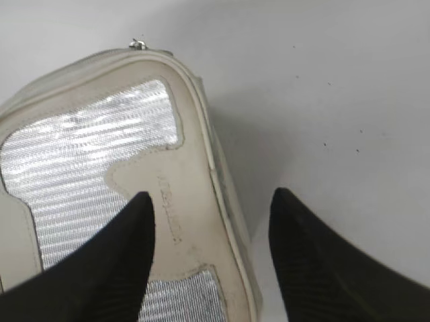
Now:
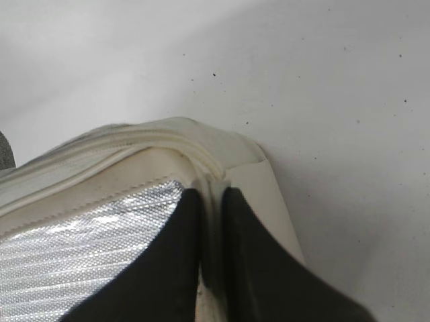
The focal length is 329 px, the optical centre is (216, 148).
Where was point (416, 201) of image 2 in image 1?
[310, 144]
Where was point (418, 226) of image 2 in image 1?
[312, 160]
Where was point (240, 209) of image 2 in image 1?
on the gripper
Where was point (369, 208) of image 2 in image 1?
[282, 149]
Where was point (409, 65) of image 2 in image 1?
[307, 56]
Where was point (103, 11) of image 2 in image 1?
[85, 0]
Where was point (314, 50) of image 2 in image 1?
[248, 42]
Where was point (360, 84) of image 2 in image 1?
[277, 67]
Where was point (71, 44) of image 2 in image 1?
[55, 23]
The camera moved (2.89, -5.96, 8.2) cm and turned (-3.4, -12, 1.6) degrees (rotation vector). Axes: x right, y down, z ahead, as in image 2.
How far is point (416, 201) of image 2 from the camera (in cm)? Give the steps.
In image 1: (310, 144)
Lens distortion: small
Without the rotation = (310, 144) rotated by (3.4, 12, -1.6) degrees = (390, 119)
Disparity in y = 119 - 201 = -82 px
Pixels from centre = 119 - 148 = -29 px
Depth = (focal length × move down - pixels from centre × move ahead) / disparity = (329 × (-5.96) - (-29) × 8.2) / (-82) = (-1960.84 - (-237.8)) / (-82) = -1723.04 / (-82) = 21.0 cm
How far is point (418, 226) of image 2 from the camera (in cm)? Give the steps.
In image 1: (312, 160)
Lens distortion: small
Without the rotation = (312, 160) rotated by (3.4, 12, -1.6) degrees = (393, 137)
Disparity in y = 137 - 226 = -89 px
Pixels from centre = 137 - 148 = -11 px
Depth = (focal length × move down - pixels from centre × move ahead) / disparity = (329 × (-5.96) - (-11) × 8.2) / (-89) = (-1960.84 - (-90.2)) / (-89) = -1870.64 / (-89) = 21.0 cm
